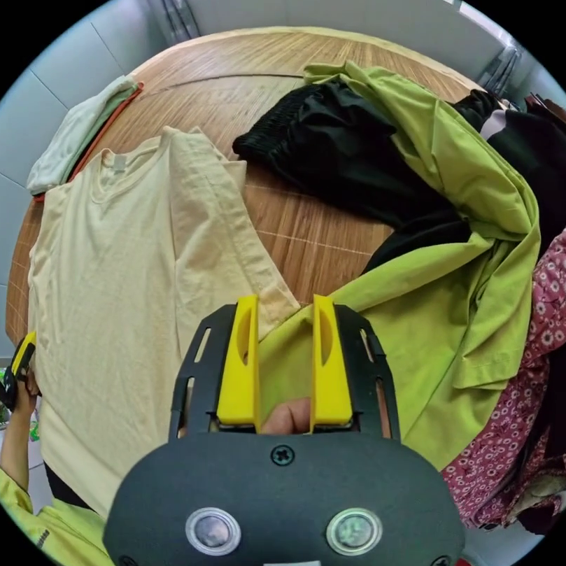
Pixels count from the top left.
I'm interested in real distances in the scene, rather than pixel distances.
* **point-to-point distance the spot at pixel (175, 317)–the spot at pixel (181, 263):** 0.055 m.
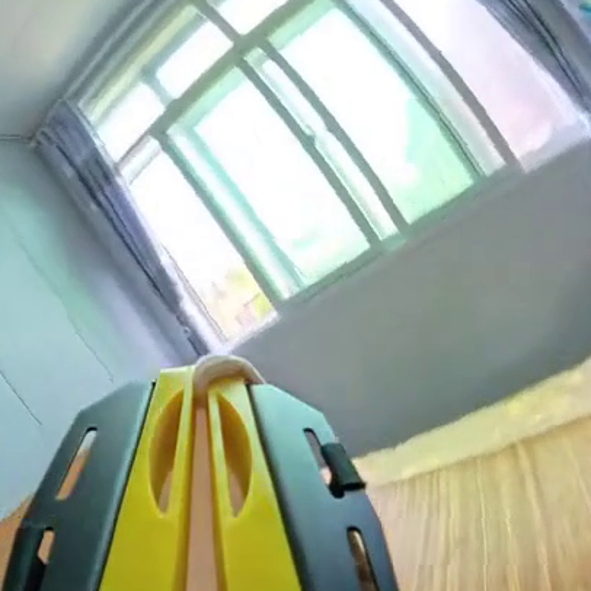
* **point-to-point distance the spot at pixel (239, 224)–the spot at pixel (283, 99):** 0.694 m.
